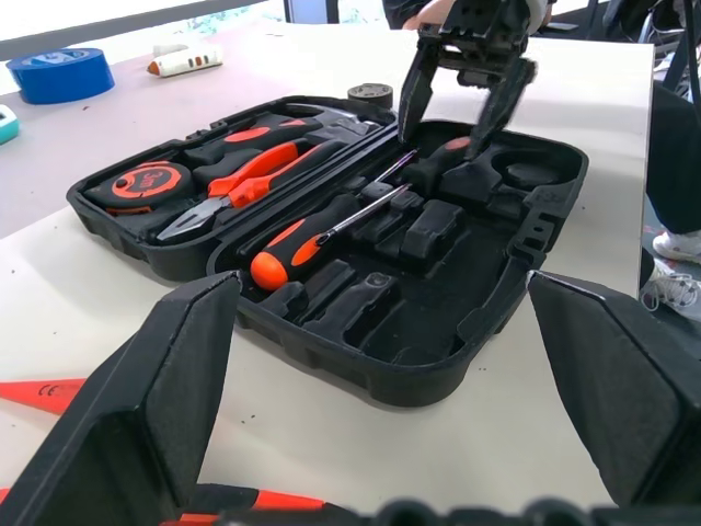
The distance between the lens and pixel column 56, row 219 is 307 mm.
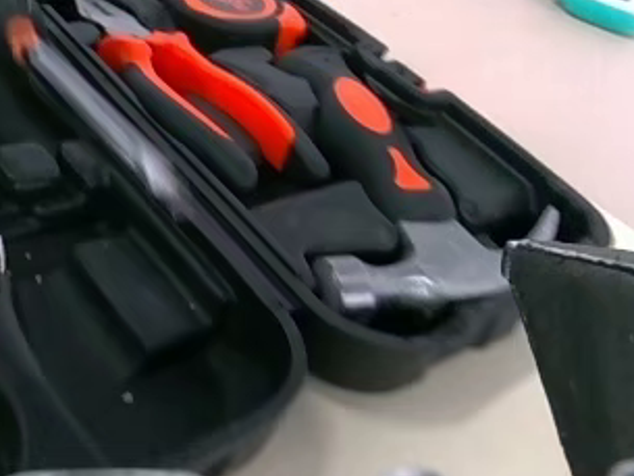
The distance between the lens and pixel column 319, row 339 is 227 mm.
